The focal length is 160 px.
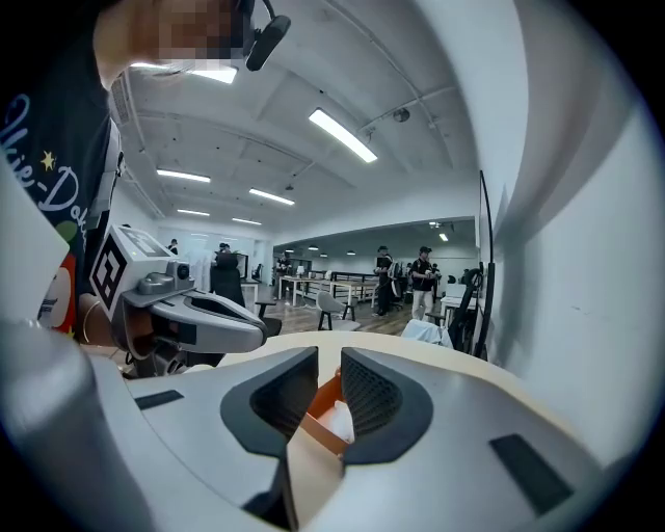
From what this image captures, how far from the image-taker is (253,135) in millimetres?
2146

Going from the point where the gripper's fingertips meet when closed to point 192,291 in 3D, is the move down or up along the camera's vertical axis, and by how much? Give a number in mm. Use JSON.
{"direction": "up", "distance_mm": 25}

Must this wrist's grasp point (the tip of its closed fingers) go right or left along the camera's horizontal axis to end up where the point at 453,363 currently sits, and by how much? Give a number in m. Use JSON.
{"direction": "right", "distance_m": 0.466}

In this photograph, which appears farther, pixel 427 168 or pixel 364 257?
pixel 364 257

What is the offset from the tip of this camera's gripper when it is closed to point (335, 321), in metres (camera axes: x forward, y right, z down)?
(1.766, 0.060, 0.590)

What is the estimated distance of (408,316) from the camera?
3830 mm

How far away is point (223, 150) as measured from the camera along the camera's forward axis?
8.206ft

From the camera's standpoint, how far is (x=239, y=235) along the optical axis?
5358mm

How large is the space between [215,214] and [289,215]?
2.871 m

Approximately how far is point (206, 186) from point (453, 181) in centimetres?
662.0

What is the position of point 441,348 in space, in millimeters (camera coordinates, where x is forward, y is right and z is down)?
(568, 490, 352)

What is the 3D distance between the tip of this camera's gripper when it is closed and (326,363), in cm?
46.9

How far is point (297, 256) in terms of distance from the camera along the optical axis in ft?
18.217

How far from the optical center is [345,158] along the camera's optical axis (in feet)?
9.328

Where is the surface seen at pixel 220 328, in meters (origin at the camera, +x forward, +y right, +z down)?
(0.116, -0.096, 0.052)

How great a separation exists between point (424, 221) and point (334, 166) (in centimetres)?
227.5

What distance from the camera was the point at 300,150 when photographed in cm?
264.1

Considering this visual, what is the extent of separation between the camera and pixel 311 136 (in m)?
2.287

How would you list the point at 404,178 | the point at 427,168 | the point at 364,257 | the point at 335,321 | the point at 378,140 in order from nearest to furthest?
the point at 335,321, the point at 378,140, the point at 427,168, the point at 404,178, the point at 364,257

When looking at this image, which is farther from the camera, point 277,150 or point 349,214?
point 349,214

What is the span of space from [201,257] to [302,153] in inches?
109.98

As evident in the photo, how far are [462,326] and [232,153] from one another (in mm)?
4812

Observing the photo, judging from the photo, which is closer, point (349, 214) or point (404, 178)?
point (404, 178)

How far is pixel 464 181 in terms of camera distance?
2.043 m

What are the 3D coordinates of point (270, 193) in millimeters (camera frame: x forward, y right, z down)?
(3462, -1465, -1851)

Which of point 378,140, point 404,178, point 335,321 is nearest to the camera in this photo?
point 335,321

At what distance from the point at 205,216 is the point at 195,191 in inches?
38.71
